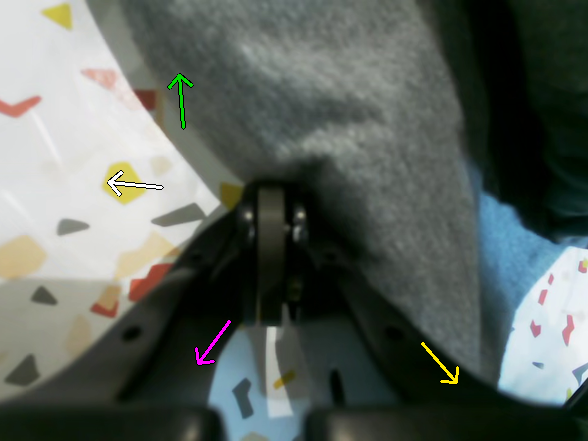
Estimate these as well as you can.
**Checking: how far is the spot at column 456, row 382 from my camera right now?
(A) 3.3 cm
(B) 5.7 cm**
B

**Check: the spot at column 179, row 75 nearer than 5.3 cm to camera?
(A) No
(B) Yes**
A

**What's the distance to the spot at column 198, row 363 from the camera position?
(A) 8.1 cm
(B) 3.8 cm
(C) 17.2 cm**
A

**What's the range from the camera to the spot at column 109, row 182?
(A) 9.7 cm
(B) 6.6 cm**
A

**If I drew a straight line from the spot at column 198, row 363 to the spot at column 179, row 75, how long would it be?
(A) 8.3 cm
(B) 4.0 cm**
A

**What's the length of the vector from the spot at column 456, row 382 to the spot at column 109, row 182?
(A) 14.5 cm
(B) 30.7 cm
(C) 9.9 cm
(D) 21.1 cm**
C

